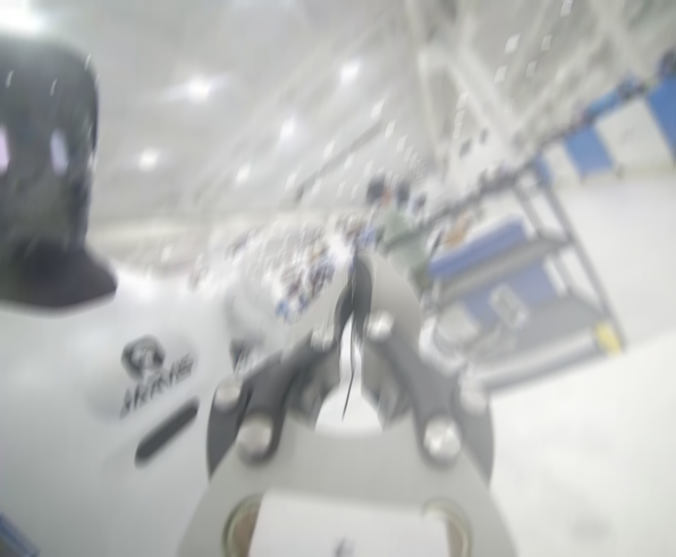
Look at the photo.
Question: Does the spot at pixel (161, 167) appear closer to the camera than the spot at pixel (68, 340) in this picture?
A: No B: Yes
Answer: A

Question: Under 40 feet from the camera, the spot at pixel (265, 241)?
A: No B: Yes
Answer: B

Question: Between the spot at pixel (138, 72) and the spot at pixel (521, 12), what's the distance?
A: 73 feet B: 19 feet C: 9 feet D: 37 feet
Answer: B

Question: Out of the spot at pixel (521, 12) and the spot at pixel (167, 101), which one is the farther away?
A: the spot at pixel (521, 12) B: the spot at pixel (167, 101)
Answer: A

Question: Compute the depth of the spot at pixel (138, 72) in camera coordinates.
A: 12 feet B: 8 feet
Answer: B

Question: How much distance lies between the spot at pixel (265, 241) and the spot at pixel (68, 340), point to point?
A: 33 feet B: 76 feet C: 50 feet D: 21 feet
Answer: D

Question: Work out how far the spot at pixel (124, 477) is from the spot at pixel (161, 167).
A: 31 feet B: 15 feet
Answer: B

